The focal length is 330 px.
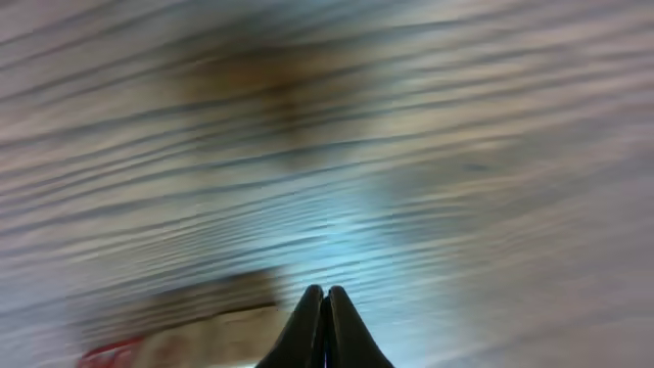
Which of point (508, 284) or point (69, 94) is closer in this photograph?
point (69, 94)

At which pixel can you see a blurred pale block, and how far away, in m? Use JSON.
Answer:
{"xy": [194, 332], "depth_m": 0.144}

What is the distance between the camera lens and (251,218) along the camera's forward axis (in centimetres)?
13.0

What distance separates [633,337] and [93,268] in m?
0.271

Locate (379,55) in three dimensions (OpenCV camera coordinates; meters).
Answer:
(0.018, -0.042, 0.109)

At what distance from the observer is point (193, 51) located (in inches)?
4.09

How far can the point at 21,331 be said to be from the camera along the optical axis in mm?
144

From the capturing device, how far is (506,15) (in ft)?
0.351

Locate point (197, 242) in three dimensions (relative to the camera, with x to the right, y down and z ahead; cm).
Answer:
(-5.1, 2.4, 13.3)

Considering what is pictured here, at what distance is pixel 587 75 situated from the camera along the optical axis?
0.118m

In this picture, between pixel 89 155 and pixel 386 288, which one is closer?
pixel 89 155

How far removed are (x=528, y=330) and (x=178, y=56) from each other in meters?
0.204

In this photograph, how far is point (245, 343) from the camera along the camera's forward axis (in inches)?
5.25

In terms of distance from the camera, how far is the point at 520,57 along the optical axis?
113 mm

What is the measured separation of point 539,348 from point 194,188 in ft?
0.635

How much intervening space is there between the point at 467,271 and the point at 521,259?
1.00 inches

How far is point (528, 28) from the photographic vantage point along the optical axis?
0.109 m

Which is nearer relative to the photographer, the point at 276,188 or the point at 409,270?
the point at 276,188
